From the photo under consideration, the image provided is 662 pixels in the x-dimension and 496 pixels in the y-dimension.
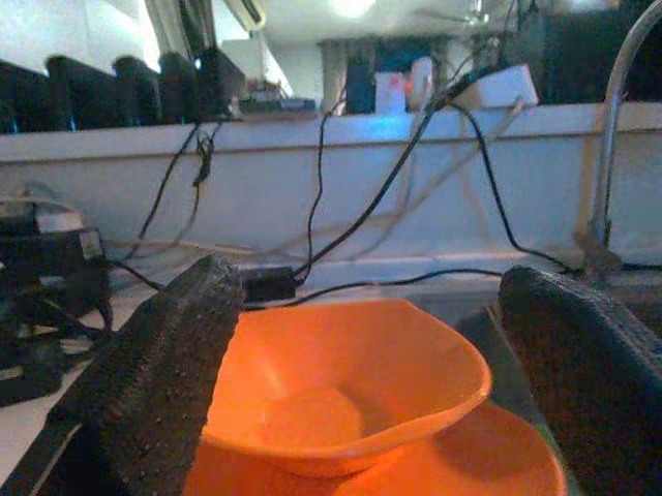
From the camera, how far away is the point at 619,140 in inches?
22.33

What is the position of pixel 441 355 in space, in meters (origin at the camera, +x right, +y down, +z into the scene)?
(0.073, 0.073, 0.284)

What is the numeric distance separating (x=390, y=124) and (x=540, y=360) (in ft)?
1.668

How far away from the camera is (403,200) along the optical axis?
590mm

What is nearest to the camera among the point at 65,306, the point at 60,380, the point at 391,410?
the point at 391,410

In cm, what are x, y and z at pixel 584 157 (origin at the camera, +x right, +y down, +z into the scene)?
(34.5, -12.7, 57.1)

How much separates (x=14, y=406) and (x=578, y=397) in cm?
44.0

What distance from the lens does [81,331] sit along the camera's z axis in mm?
459

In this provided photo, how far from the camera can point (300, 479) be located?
24.6cm

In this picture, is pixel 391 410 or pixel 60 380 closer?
pixel 391 410

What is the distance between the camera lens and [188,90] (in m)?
0.629

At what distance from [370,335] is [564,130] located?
0.419 m

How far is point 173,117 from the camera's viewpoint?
632 mm

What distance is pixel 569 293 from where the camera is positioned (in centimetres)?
7.7

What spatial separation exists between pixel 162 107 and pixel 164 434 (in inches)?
26.27

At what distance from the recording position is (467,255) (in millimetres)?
610

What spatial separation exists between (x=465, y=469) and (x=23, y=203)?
0.667 meters

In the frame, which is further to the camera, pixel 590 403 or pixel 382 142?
pixel 382 142

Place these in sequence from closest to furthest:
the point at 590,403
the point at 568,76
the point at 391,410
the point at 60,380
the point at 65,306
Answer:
the point at 590,403 → the point at 391,410 → the point at 60,380 → the point at 65,306 → the point at 568,76

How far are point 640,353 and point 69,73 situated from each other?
2.457 feet

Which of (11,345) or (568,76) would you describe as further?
(568,76)

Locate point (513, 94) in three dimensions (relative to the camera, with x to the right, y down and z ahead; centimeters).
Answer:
(22.8, -19.8, 52.8)

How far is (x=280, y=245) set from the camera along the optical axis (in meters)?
0.603
